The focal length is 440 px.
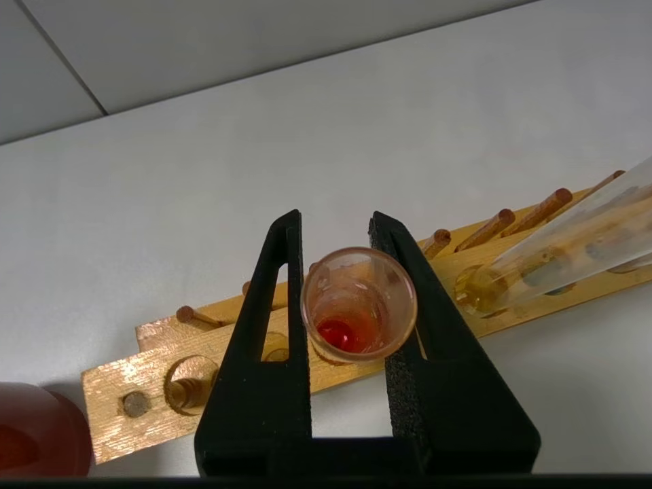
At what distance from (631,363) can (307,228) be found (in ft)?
0.666

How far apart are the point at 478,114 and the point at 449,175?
0.170 ft

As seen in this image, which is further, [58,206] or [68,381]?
[58,206]

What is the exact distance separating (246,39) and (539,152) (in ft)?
0.673

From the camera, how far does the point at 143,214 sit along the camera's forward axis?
281mm

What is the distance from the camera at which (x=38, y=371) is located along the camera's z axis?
251mm

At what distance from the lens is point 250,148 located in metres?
0.295

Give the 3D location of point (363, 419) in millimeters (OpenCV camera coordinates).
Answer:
(20, 97, 246)

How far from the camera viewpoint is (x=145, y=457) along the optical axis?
0.237 metres

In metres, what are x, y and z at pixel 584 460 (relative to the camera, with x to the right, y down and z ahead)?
(0.138, 0.116, 0.241)

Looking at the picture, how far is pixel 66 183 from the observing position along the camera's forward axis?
28.8 cm

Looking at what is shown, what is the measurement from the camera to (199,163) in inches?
11.50

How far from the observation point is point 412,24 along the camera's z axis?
0.311 meters

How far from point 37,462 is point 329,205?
20.1 cm

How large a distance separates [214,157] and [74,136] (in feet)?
0.342

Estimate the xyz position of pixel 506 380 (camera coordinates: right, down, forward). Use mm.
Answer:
(103, 78, 255)

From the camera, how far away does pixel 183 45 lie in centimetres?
26.7

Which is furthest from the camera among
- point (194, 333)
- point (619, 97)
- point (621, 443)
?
point (619, 97)

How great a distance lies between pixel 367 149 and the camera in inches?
11.63

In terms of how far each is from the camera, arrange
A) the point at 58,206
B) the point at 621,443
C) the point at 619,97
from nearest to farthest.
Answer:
the point at 621,443
the point at 58,206
the point at 619,97

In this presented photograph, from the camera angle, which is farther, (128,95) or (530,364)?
(128,95)

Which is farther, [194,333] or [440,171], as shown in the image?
[440,171]

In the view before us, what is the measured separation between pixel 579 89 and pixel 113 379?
33.6 centimetres
